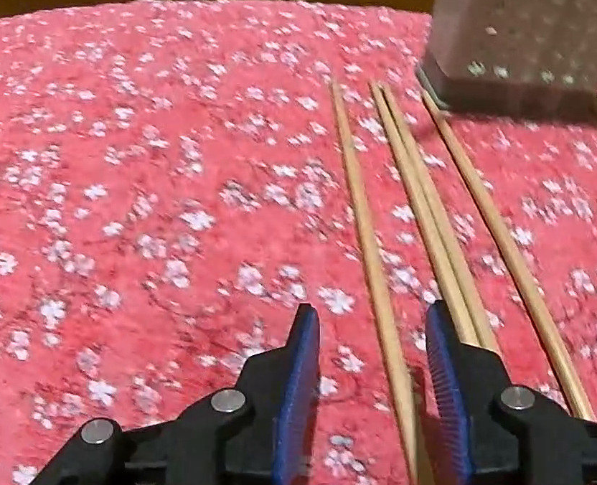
[INFO] the surface at [246, 35] depth (from camera) (mm): 302
[INFO] shallower of the surface at [135, 462] and the surface at [142, 109]: surface at [135, 462]
[INFO] depth reading for the surface at [119, 105] (mm): 242
[INFO] depth reading for the surface at [212, 417] (mm): 78
[INFO] depth to the surface at [314, 133] (mm): 232
